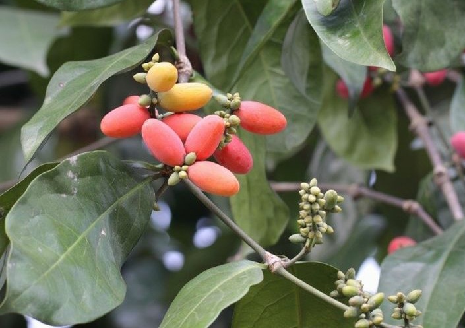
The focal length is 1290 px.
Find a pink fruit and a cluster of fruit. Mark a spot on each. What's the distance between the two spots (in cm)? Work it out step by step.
Pink fruit: pixel (213, 178), depth ≈ 56.4 cm
Cluster of fruit: pixel (191, 129), depth ≈ 58.0 cm
Difference across the image ≈ 2.4 cm
Depth difference = 58.0 − 56.4 = 1.6 cm
Distance = √(difference across the image² + depth difference²) = √(2.4² + 1.6²) = 2.9 cm
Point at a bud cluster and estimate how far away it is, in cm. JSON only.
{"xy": [315, 213], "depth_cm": 55.3}
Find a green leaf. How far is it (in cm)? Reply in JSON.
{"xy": [79, 90], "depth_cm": 59.6}
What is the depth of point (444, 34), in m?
0.68
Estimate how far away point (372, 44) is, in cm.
58.7
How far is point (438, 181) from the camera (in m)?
0.85
